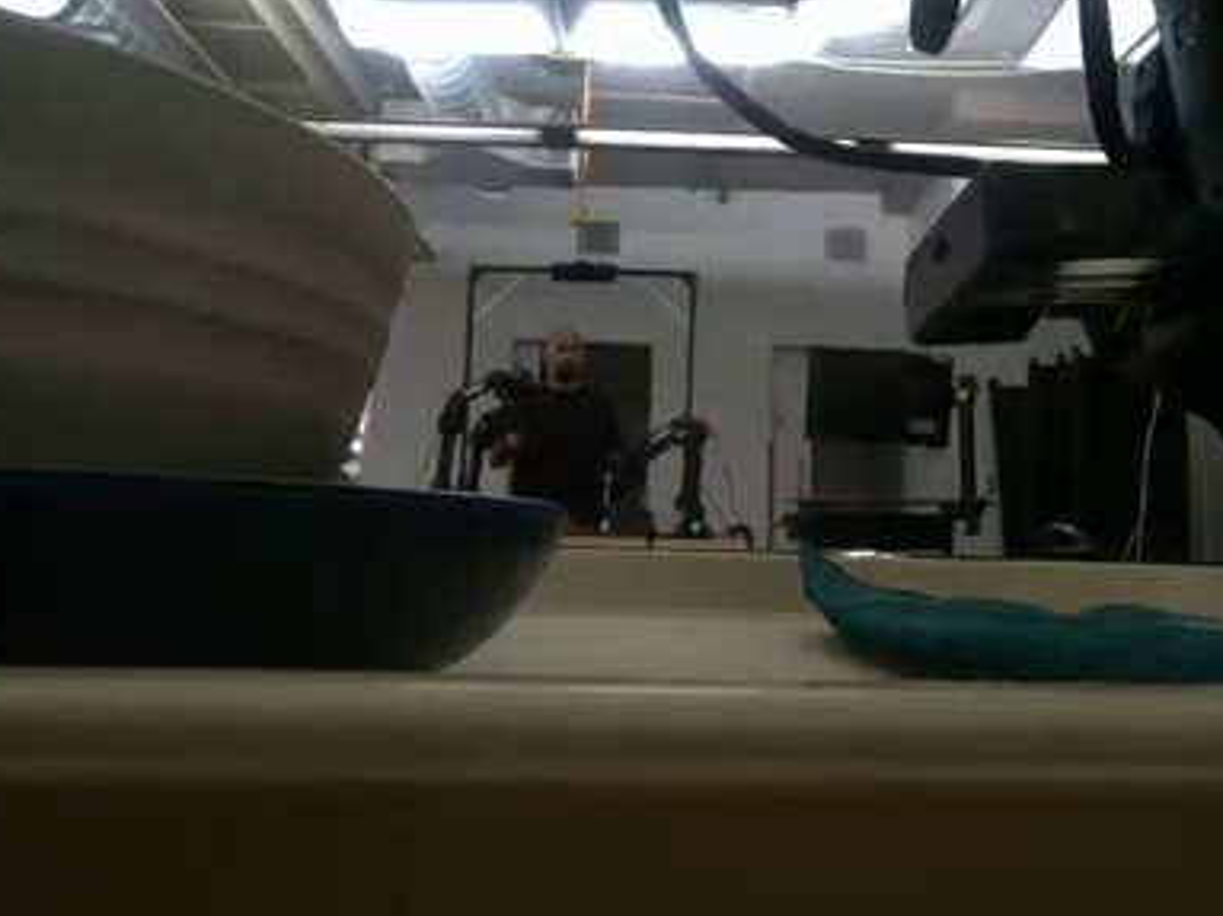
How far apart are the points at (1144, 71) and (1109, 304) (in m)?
0.06
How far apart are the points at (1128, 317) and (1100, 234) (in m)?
0.11
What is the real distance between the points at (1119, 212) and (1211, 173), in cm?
5.7
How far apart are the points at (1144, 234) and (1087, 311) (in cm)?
10.8
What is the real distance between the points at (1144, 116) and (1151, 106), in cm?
0.3
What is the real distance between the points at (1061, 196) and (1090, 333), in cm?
11.3
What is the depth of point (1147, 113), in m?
0.25
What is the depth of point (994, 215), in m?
0.18
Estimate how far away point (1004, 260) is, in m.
0.18
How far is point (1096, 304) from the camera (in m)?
0.28
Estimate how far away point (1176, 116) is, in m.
0.25
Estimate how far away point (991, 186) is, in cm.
18.1
